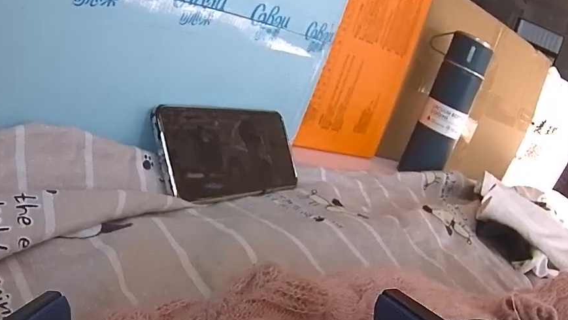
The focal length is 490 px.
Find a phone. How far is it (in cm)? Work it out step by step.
Location: (225, 152)
Edge pixels: (217, 107), (232, 198)
Size in pixels = sqrt((232 - 217)^2 + (198 - 107)^2) = 92 px
True size ≈ 7.4 cm
Depth = focal length * true size / size in pixels = 490 * 7.4 / 92 = 39.4 cm
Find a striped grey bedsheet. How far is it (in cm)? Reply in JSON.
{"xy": [222, 237], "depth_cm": 28.5}
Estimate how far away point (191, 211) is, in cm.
32.4
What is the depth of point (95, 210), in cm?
24.9
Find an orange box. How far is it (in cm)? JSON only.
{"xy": [372, 53], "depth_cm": 58.5}
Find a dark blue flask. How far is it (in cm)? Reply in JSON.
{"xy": [448, 103], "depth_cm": 60.6}
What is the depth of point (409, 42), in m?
0.60
